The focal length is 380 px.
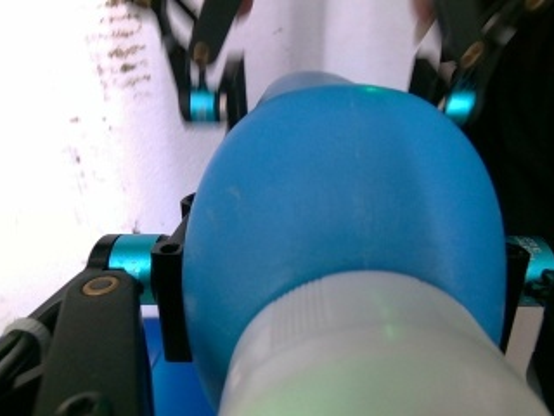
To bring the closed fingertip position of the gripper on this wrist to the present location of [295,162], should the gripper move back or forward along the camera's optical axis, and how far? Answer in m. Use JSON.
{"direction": "back", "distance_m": 0.042}

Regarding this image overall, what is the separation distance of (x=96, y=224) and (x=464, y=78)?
0.31 m

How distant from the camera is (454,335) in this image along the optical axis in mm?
51

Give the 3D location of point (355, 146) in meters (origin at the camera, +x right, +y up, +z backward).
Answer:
(0.015, 0.012, -0.071)

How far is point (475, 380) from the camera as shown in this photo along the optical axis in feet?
0.14

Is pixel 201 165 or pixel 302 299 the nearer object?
pixel 302 299

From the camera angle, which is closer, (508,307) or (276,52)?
(508,307)

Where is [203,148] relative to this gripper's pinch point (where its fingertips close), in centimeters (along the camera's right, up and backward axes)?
(-7.3, 5.6, -19.7)

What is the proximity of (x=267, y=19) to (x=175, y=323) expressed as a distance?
0.836 ft

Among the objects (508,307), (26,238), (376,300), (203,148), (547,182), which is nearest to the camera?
(376,300)

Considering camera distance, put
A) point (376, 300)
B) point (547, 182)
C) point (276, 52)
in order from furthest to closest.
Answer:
point (547, 182) → point (276, 52) → point (376, 300)

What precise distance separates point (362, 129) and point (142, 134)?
27.1cm

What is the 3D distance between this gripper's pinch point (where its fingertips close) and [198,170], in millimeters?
221

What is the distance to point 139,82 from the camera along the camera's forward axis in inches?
11.64

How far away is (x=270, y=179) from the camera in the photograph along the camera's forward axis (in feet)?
0.24

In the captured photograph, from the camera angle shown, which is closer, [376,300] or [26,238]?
[376,300]

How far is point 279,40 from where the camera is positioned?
284 mm

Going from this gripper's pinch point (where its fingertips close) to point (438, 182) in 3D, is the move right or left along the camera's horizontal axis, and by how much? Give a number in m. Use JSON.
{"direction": "right", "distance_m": 0.017}

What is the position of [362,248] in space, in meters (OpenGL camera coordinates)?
(0.015, -0.007, -0.067)

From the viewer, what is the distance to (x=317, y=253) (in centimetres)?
6.8

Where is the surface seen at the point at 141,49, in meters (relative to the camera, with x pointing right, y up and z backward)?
(-0.103, 0.120, -0.288)

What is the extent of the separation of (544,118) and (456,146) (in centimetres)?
35.5

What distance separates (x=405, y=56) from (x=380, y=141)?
0.828 ft

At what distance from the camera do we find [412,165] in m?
0.07

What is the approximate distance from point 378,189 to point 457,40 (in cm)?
8.8

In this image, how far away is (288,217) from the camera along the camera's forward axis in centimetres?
7.0

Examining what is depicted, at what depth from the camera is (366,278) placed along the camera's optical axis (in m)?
0.06
